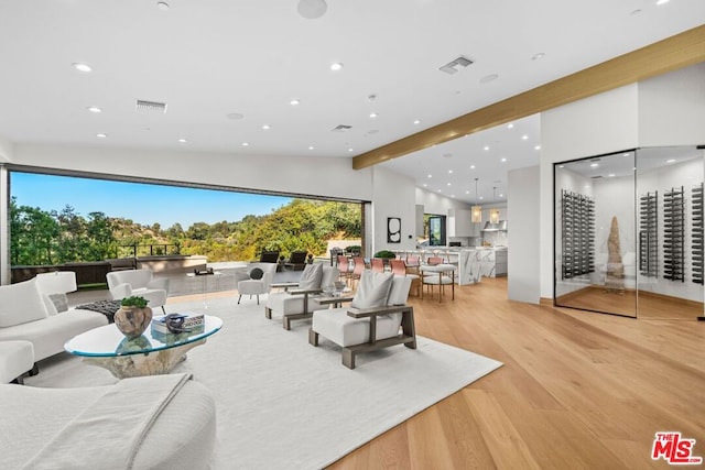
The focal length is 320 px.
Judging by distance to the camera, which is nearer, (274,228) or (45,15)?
(45,15)

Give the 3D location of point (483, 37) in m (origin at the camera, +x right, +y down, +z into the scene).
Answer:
(1.52, -2.30, 3.68)

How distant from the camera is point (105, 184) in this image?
9.71 metres

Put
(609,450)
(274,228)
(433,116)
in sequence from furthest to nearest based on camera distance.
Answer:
(274,228) > (433,116) > (609,450)

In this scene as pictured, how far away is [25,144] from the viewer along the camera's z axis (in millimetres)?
5469

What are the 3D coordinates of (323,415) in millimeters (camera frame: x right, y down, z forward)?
(-206, 1278, 2234)

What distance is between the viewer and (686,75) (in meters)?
4.38

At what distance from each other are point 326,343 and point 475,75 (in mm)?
4335

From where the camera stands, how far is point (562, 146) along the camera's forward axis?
5.29m

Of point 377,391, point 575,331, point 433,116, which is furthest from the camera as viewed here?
point 433,116

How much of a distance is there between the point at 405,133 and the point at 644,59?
171 inches

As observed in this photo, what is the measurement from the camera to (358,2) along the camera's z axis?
2965 mm

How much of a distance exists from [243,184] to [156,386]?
7266 millimetres

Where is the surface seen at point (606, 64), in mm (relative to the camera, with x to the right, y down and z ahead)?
(3661, -2462, 4555)

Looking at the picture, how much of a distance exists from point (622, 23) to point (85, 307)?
7.22 m

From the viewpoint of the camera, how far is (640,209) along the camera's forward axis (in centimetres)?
491

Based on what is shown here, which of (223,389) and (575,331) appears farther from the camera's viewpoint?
(575,331)

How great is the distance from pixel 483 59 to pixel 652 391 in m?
4.02

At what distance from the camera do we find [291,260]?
11875 millimetres

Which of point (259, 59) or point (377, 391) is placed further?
point (259, 59)

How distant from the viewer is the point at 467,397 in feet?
8.14

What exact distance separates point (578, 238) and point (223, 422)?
19.6ft

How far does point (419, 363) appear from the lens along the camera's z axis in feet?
10.2
